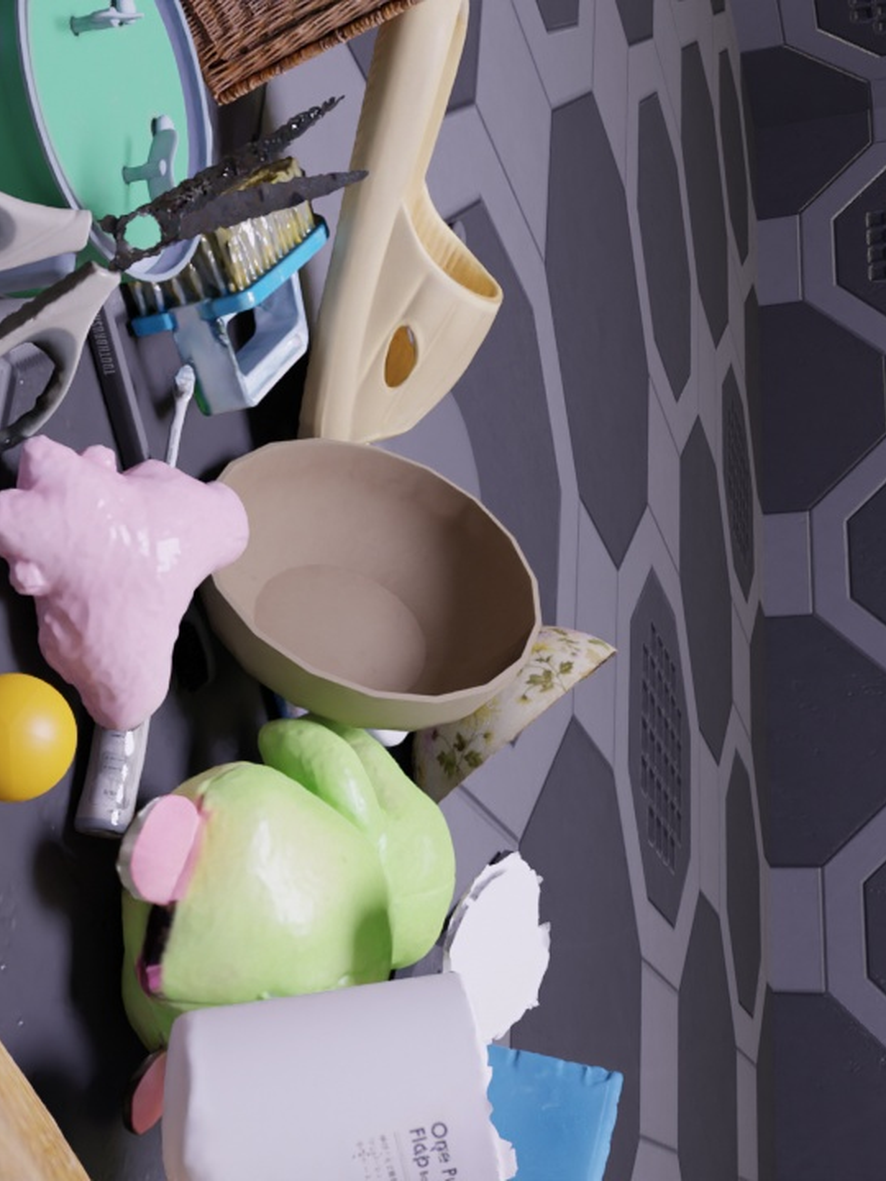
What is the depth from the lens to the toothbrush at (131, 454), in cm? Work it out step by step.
Edge pixels: (102, 310), (201, 689)
True size across the view ≈ 15.4 cm
Size in the image = sqrt((201 - 102)^2 + (689 - 310)^2) = 392 px
Focal length ≈ 1510 px
Distance from the camera = focal length * true size / size in the image = 1510 * 15.4 / 392 = 59.3 cm
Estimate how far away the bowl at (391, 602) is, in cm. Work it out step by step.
Edge pixels: (200, 594), (536, 591)
True size across the view ≈ 14.5 cm
Size in the image = sqrt((536 - 200)^2 + (594 - 591)^2) = 336 px
Distance from the camera = focal length * true size / size in the image = 1510 * 14.5 / 336 = 65.2 cm
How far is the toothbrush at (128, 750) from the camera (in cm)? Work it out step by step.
Edge pixels: (196, 378), (92, 837)
True size across the view ≈ 17.7 cm
Size in the image = sqrt((196 - 92)^2 + (837 - 378)^2) = 471 px
Distance from the camera = focal length * true size / size in the image = 1510 * 17.7 / 471 = 56.7 cm
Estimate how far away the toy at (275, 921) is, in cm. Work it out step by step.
Edge pixels: (123, 1004), (440, 807)
True size across the view ≈ 14.8 cm
Size in the image = sqrt((440 - 123)^2 + (1004 - 807)^2) = 373 px
Distance from the camera = focal length * true size / size in the image = 1510 * 14.8 / 373 = 59.9 cm
